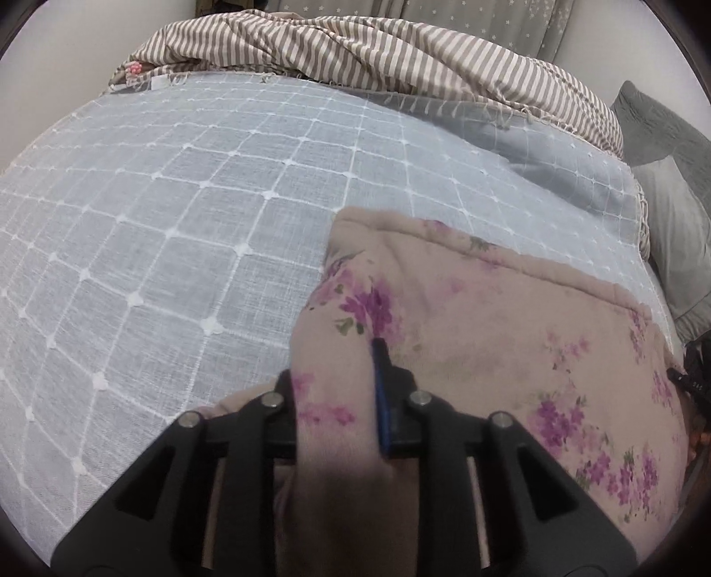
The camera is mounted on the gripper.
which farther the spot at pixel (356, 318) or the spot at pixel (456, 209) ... The spot at pixel (456, 209).
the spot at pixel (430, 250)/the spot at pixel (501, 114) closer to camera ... The spot at pixel (430, 250).
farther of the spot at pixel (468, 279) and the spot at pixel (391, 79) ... The spot at pixel (391, 79).
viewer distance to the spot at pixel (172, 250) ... 19.1 centimeters.
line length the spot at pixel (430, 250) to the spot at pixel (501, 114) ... 47.1 centimeters.
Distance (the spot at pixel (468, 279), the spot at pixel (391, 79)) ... 49.4 centimeters.
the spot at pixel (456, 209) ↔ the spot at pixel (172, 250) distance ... 30.2 centimeters.
